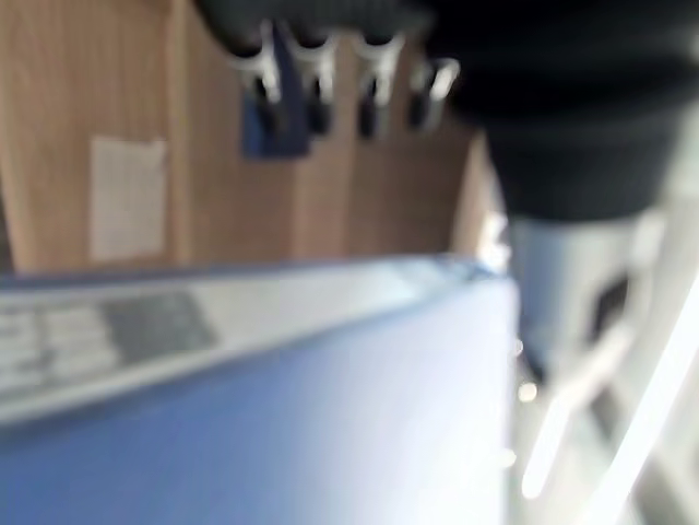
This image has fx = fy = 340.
Q: How far is the point at 329,16 from where the picture was taken?
A: 84 millimetres
Q: Could you check if the point at 203,63 is closer to the camera than 200 millimetres?
A: no
Q: Give me the range from the camera to the point at 249,129.
A: 519 millimetres
Q: Compared to the point at 190,28, how much farther from the lens is the point at 192,165?
A: 72 millimetres
Q: So how far away from us is the point at 475,217 in this picture?
A: 328 millimetres
Q: Where along the depth axis is the point at 421,237, counting from the camera?
A: 608 millimetres
Q: I need the actual distance from the point at 192,165 to the point at 421,237, not the on-screen one.
A: 374 millimetres
